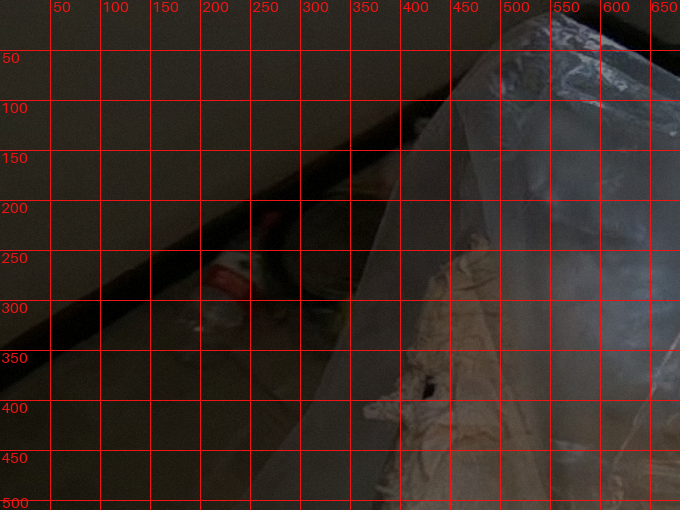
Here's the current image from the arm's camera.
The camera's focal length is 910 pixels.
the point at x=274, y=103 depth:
1.09 metres.
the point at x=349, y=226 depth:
1.12 metres.
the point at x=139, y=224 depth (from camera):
1.04 metres.
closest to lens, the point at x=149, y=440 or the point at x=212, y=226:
The point at x=149, y=440.
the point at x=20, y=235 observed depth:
0.93 metres.
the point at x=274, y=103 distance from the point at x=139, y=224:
0.21 metres.
